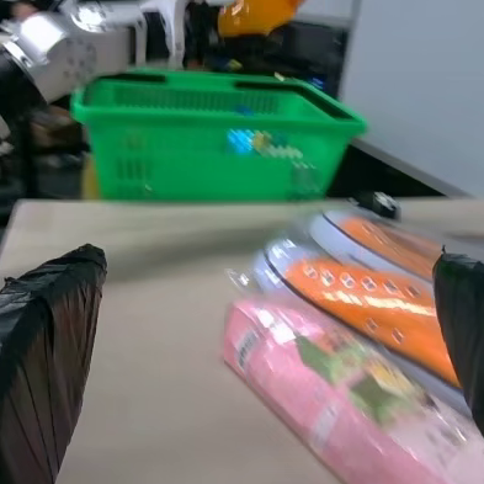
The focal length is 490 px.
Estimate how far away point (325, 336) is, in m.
0.342
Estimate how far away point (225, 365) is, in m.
0.390
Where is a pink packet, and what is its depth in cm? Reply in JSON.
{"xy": [411, 457], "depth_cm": 26.2}
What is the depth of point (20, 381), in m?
0.062
